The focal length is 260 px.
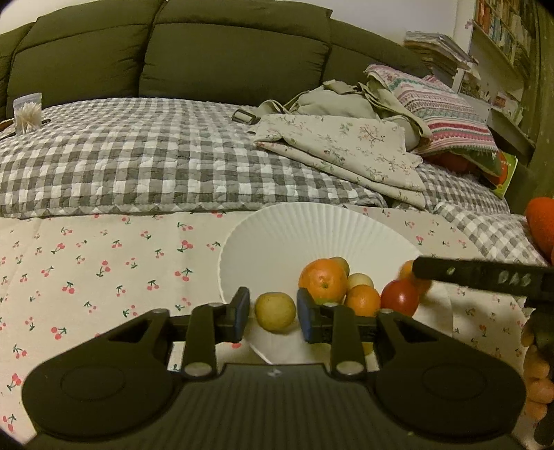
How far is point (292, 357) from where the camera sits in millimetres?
149

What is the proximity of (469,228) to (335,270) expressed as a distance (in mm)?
300

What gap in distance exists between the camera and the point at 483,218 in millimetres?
338

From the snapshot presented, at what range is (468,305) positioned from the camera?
0.786 ft

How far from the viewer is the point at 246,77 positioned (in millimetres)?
665

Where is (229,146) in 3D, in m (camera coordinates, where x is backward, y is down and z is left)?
(-0.352, -0.124, 0.064)

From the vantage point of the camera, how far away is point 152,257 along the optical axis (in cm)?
23.1

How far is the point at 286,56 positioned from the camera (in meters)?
0.667

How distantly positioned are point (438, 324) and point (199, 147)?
351 mm

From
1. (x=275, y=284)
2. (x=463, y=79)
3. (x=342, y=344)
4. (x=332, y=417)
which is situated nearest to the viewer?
(x=332, y=417)

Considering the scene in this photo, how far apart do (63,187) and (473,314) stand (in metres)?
0.525

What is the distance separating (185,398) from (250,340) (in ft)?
0.318

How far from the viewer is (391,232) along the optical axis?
274mm

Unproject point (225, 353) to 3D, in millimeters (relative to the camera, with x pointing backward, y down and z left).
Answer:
(-173, 89, 36)

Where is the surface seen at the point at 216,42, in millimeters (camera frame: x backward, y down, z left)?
(-619, -583, 177)

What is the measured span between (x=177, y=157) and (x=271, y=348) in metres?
0.259

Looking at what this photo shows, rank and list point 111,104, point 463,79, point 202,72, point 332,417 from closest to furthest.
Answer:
point 332,417 < point 111,104 < point 202,72 < point 463,79

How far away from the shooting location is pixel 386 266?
254mm

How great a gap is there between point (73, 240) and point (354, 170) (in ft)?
1.298

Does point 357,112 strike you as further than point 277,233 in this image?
Yes

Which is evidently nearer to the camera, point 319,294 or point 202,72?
point 319,294

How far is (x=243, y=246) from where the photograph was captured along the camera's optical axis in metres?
0.219

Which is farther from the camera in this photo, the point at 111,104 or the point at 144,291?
the point at 111,104
